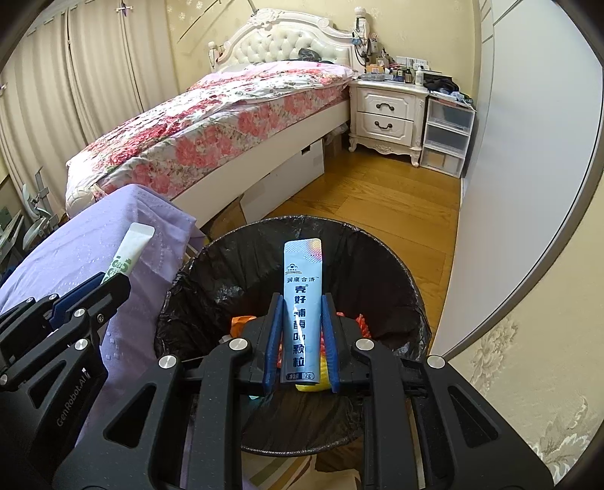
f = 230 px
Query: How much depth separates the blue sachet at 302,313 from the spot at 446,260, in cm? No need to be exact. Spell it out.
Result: seventy-six centimetres
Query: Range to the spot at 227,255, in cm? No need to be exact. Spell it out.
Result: twenty-nine centimetres
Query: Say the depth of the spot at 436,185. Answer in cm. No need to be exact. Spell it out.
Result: one hundred twenty-seven centimetres
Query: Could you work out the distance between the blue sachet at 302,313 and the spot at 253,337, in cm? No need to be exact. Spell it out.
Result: four centimetres
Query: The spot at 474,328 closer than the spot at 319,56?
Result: yes
